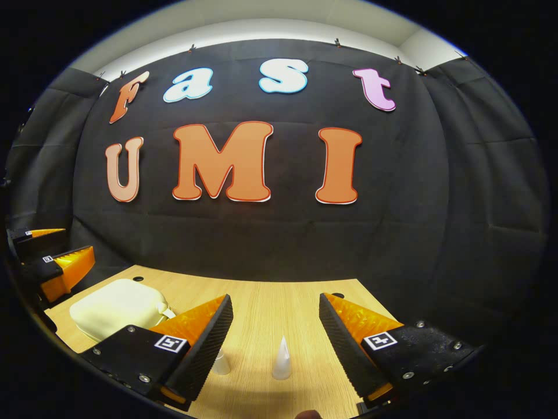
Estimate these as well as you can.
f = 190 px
- pixel 332,187 range from camera (inches): 24.4
- pixel 116,237 camera depth (inches): 24.6
- camera-to-pixel 183,201 distance (inches): 24.0
- pixel 243,136 or pixel 161,259 nearer camera: pixel 243,136
- depth of pixel 354,158 (inches): 23.8
- camera range to pixel 246,151 (inches): 22.4
